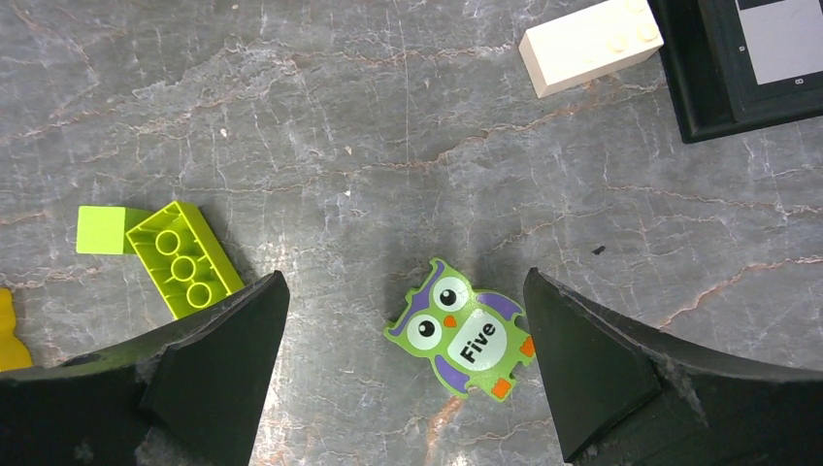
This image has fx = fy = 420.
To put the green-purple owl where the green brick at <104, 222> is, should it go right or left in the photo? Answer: left
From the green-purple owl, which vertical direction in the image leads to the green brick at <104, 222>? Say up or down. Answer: up
